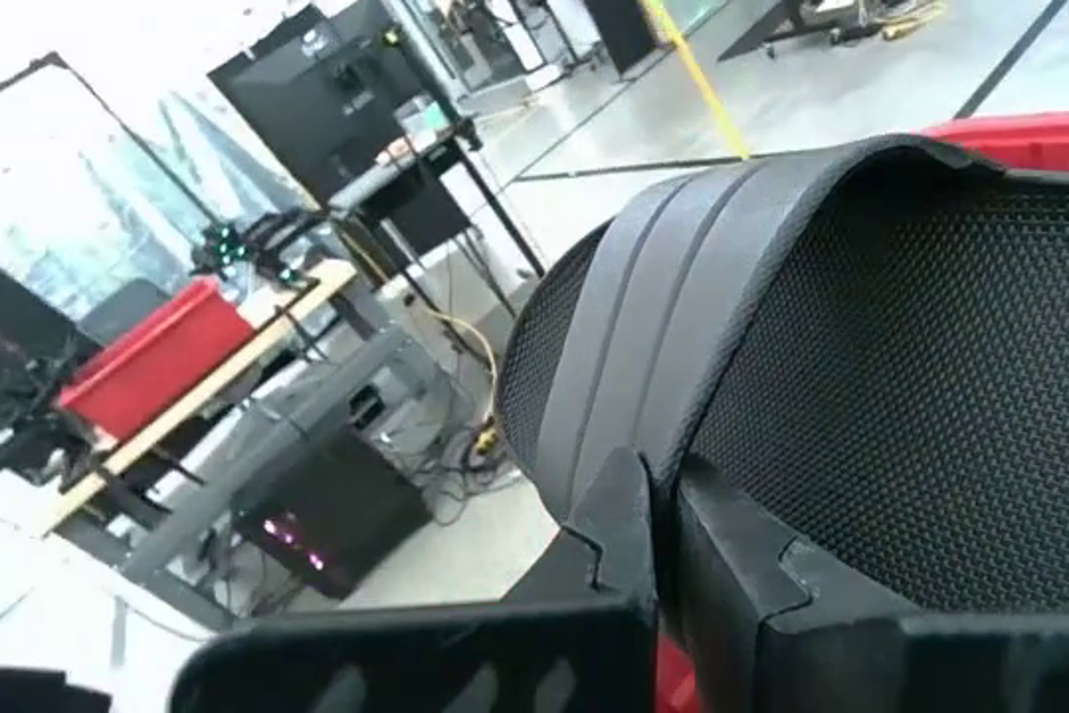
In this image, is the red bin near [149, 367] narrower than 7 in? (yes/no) no
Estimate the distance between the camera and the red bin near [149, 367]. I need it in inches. 80.6 in
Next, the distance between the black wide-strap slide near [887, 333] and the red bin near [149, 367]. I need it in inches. 96.3 in
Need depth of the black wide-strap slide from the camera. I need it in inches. 5.6 in
